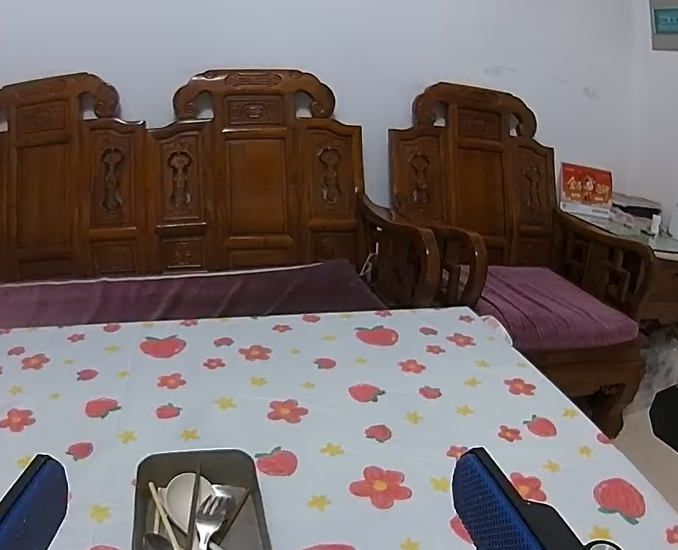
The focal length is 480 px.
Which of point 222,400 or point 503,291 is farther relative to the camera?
point 503,291

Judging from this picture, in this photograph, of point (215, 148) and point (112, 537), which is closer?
point (112, 537)

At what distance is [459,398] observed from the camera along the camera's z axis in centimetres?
69.6

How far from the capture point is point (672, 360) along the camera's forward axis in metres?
1.578

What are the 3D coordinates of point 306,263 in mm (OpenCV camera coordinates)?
(-106, -37, 1567)

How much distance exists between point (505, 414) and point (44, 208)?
1.436 metres

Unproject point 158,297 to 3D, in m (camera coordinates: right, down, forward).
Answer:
(-0.491, 0.057, 1.248)

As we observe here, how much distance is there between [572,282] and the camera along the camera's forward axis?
1.645 meters

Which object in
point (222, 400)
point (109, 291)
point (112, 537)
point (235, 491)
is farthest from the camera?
point (109, 291)

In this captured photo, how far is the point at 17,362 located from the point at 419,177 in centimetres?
136.4

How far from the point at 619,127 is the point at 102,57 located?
6.850 ft

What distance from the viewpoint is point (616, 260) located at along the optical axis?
143.2 cm

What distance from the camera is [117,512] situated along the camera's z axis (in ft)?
1.387

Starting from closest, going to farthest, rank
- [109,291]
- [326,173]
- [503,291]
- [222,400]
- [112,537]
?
[112,537], [222,400], [109,291], [503,291], [326,173]

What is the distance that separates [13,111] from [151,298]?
32.91 inches

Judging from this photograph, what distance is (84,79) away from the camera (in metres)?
1.313

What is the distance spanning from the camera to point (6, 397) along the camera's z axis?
580 millimetres

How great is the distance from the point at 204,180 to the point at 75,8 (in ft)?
2.535

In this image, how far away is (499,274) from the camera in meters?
1.594

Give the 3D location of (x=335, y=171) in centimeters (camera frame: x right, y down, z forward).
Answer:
(-0.7, -34.2, 156.8)

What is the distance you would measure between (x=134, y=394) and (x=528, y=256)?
5.046ft

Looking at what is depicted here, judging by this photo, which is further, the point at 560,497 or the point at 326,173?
the point at 326,173

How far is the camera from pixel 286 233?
1.542m
